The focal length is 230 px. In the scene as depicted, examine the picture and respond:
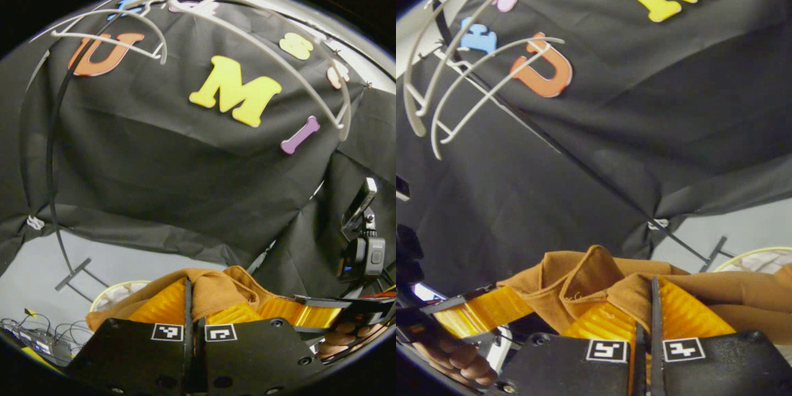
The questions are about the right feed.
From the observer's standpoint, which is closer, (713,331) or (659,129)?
(713,331)

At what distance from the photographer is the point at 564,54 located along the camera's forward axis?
0.605m

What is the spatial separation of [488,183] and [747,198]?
4.236 feet

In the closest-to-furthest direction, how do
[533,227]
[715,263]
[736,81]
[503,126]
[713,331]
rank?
[713,331] → [736,81] → [503,126] → [715,263] → [533,227]

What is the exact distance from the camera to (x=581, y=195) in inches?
40.90

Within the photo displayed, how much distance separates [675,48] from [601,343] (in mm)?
753

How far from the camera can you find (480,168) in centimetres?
92.6

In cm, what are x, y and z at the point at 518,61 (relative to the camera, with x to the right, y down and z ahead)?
(-34.6, -60.2, 69.0)

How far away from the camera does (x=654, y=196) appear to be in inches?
41.63

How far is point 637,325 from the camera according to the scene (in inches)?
3.39

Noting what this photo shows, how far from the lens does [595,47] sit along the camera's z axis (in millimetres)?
555

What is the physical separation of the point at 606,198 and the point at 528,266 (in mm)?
723

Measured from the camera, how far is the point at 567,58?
24.24 inches

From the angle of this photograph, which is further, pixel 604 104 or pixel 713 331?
pixel 604 104

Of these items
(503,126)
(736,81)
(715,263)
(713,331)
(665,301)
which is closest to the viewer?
(713,331)

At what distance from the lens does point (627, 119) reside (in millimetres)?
768

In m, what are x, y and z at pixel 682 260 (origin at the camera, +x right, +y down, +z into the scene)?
(0.489, 0.413, 1.138)

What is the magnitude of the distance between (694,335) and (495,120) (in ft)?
3.078

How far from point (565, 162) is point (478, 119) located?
445 mm

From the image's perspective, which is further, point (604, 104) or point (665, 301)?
point (604, 104)

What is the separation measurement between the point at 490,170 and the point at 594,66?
65.9cm

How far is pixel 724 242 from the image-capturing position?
3.281 ft

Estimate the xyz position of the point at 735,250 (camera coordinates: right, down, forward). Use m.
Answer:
(0.720, 0.325, 0.940)
